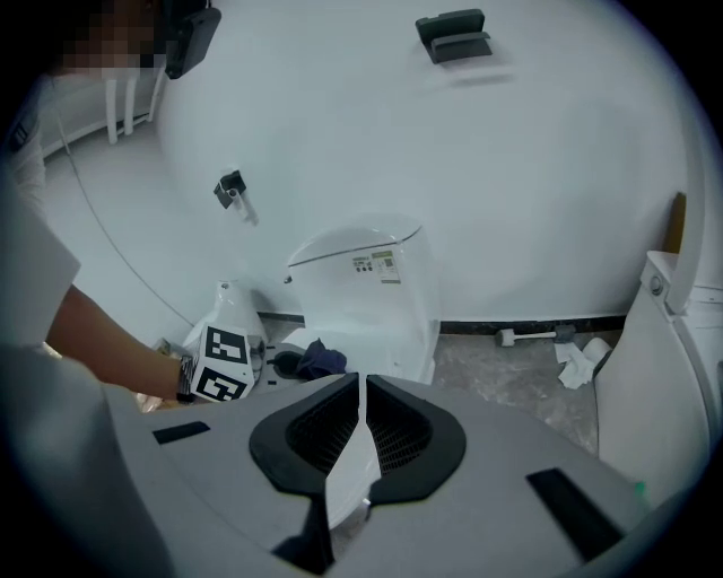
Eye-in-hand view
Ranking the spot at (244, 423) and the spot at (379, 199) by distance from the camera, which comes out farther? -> The spot at (379, 199)
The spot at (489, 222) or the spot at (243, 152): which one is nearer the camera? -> The spot at (489, 222)
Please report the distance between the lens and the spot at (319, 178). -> 0.557 m
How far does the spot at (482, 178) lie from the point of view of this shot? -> 0.365 m
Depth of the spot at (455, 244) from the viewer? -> 0.516 m
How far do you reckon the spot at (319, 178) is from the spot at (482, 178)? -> 0.543 m
